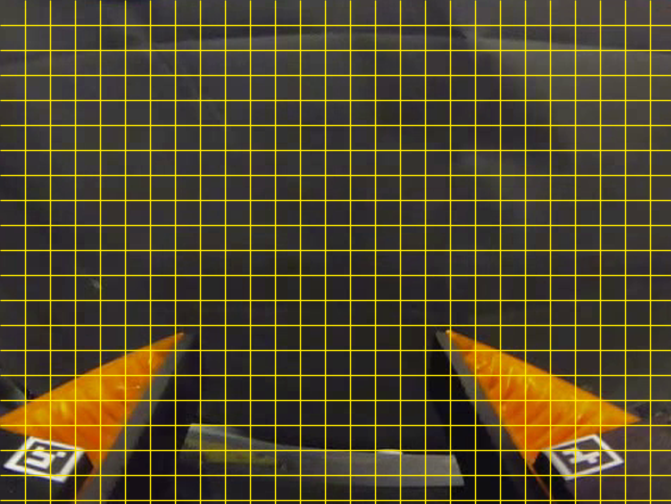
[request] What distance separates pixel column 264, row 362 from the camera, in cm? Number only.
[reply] 65.6
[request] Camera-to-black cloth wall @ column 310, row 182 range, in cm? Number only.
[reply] 48.5
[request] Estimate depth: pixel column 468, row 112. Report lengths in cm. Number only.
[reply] 43.7
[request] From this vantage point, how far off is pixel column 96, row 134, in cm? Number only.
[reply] 45.0
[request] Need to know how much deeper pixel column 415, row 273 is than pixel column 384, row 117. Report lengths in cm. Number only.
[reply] 11.7
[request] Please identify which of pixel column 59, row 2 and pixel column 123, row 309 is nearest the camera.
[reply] pixel column 59, row 2
